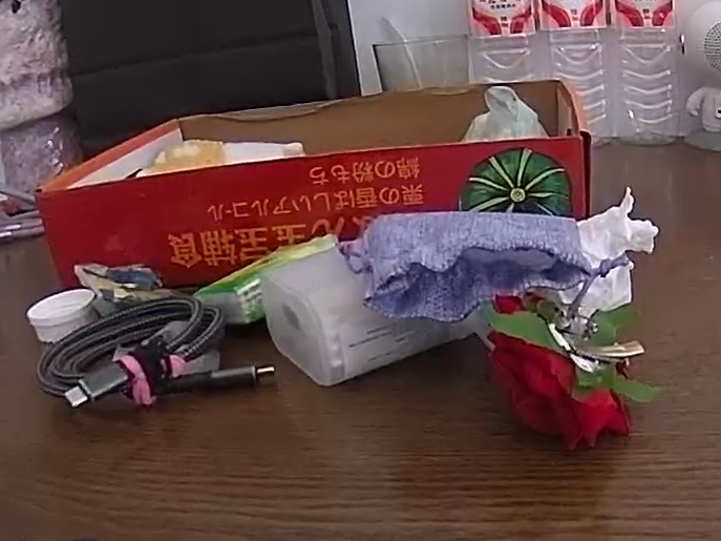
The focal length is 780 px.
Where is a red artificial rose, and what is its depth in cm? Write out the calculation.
Location: (538, 376)
Endpoints: (492, 348), (601, 433)
Span in pixels = sqrt((601 - 492)^2 + (433 - 348)^2) = 138 px
Real span ≈ 4.6 cm
Depth = focal length * real span / span in pixels = 780 * 4.6 / 138 = 26.0 cm
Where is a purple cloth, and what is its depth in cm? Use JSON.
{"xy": [440, 267], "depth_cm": 27.6}
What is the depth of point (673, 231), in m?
0.44
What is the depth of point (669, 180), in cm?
54.3
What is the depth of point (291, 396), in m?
0.32
